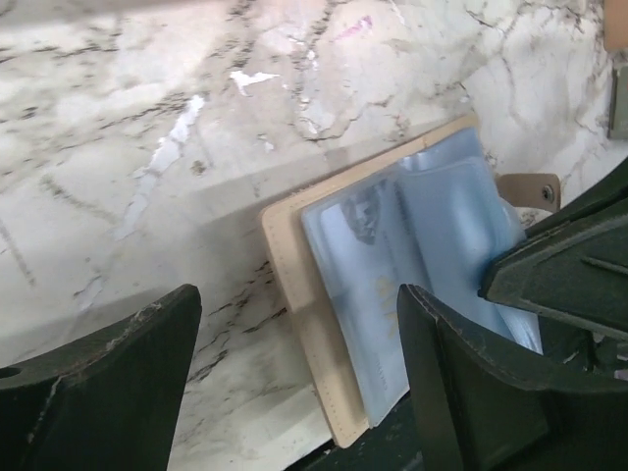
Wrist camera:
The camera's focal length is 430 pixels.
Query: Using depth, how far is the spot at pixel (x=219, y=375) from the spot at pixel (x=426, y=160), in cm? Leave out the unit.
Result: 12.9
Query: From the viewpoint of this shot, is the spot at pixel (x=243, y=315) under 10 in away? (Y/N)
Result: Y
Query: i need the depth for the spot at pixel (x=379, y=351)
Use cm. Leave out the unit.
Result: 18.4
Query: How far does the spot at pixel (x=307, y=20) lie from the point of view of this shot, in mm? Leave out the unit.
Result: 178
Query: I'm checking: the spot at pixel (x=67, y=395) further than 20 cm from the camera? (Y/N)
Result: N
